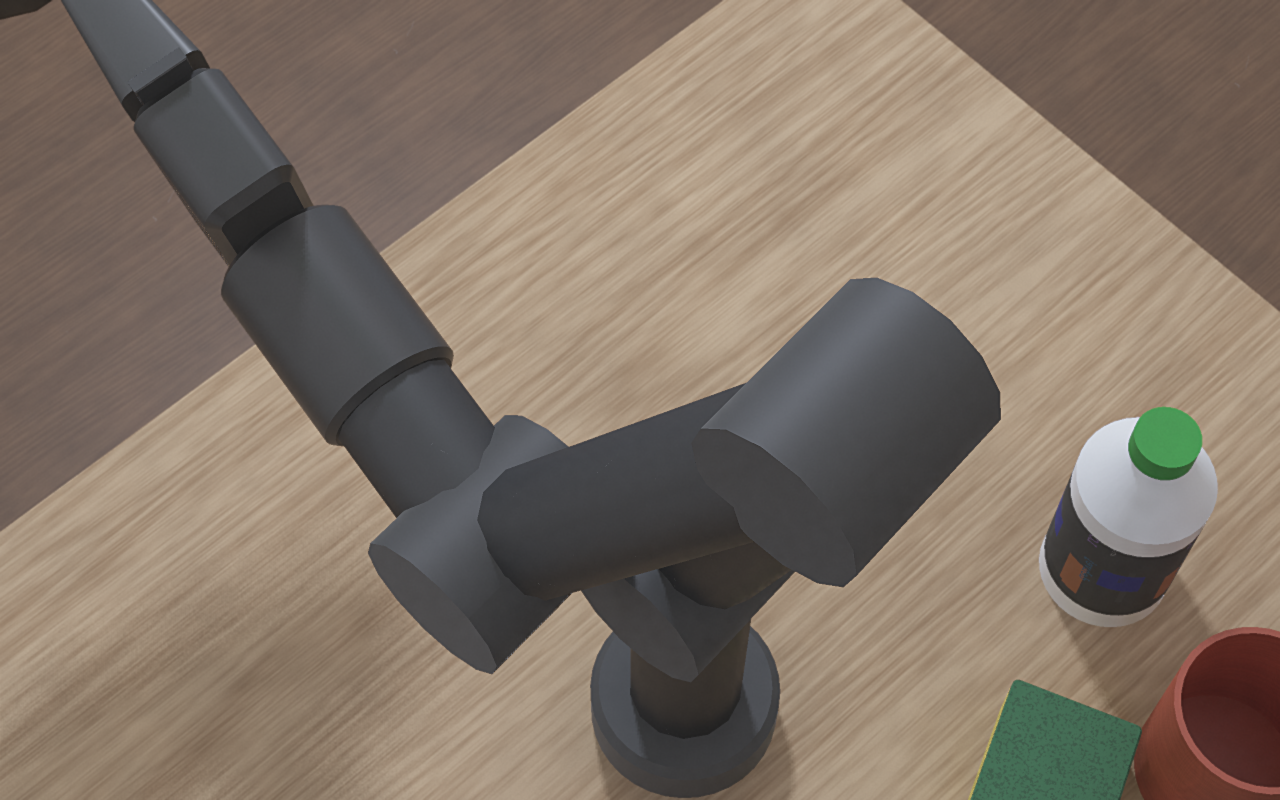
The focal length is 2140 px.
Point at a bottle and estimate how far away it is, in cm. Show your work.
Pixel: (1128, 517)
Edge pixels: (1069, 480), (1190, 549)
Apparent size = sqrt((1190 - 1069)**2 + (549 - 480)**2) = 139 px
Real size ~ 6.2 cm
Distance from the camera = focal length * real size / apparent size = 2140 * 6.2 / 139 = 95.5 cm
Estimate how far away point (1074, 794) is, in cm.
96.7
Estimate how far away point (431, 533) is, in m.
0.784
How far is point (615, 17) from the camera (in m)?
2.109
